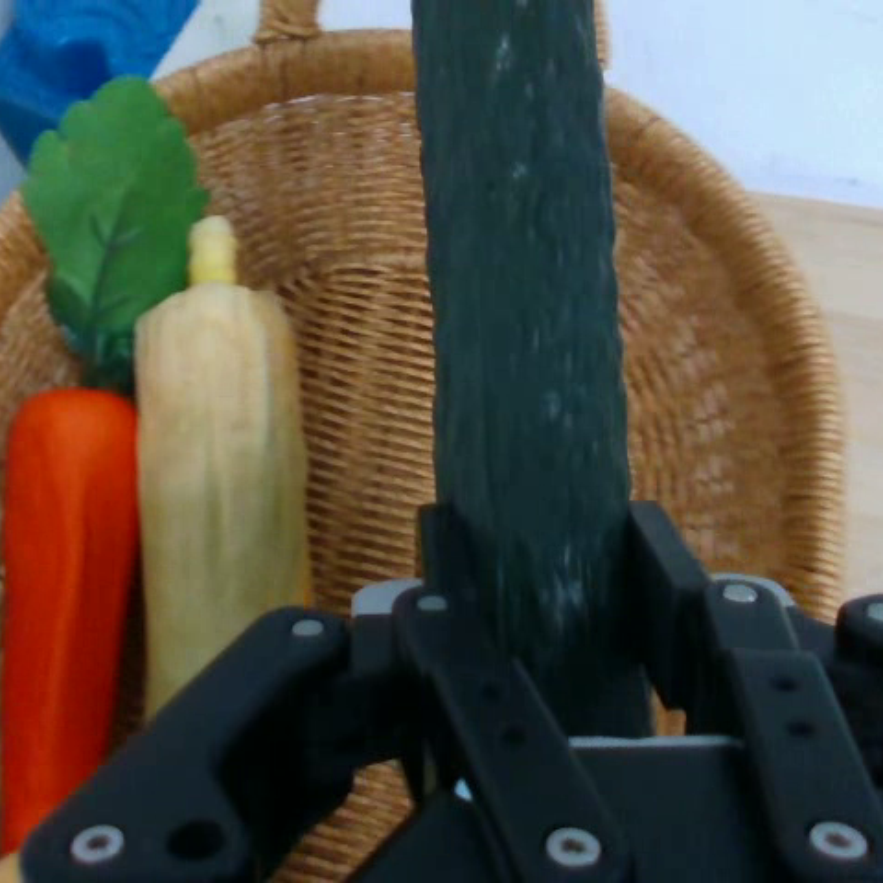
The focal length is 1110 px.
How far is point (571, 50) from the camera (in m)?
0.176
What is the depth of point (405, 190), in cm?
40.5
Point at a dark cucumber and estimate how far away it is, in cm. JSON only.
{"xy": [532, 418], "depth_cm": 17.2}
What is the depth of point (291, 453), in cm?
34.2
